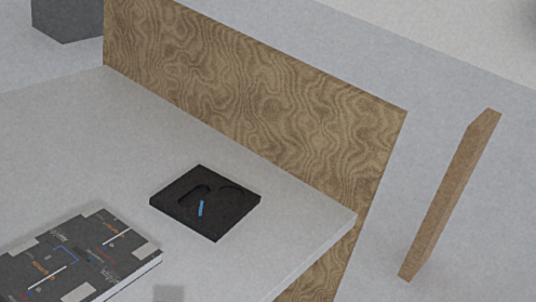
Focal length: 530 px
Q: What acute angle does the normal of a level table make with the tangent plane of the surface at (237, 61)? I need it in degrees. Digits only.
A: 0
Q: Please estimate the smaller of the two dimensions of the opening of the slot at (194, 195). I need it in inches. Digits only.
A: 1.1
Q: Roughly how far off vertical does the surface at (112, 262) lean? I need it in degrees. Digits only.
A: 90
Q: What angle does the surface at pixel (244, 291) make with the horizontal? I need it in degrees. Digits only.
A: 0
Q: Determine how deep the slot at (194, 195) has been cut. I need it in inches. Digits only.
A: 0.3
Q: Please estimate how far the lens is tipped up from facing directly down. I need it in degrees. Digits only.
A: 58
